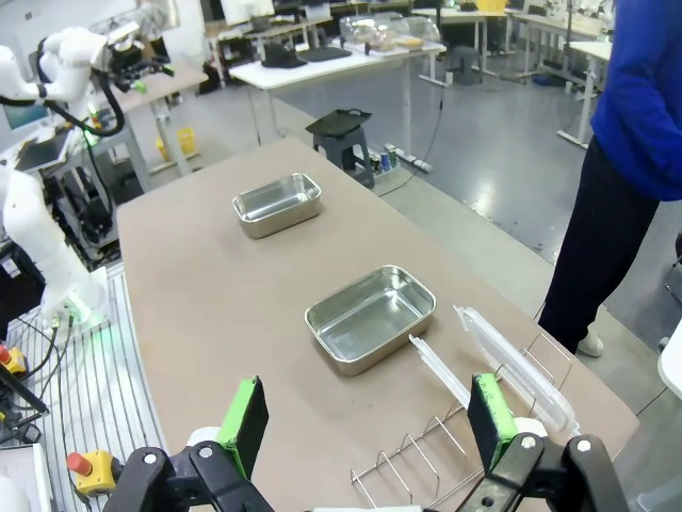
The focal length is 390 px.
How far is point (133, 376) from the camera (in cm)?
74.9
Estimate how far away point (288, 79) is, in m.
1.67
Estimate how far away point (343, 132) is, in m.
2.28
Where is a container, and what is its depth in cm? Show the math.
Position in the image: (366, 320)
Edge pixels: (324, 348), (420, 283)
Apparent span = √((420 - 324)² + (348 - 283)²) = 116 px
True span ≈ 18.7 cm
Depth = focal length × true span / apparent span = 390 × 18.7 / 116 = 62.9 cm
